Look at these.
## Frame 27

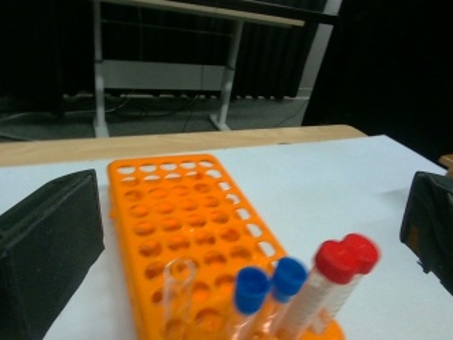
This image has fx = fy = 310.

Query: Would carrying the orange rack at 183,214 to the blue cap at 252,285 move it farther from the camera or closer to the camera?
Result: closer
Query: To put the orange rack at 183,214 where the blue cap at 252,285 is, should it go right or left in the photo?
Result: right
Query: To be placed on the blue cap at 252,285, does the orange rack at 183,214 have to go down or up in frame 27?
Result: down
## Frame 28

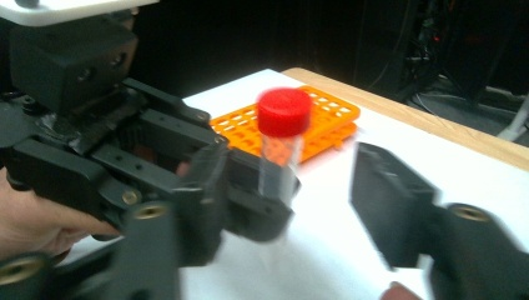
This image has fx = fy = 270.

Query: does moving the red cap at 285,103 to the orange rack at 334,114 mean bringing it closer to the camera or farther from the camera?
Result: farther
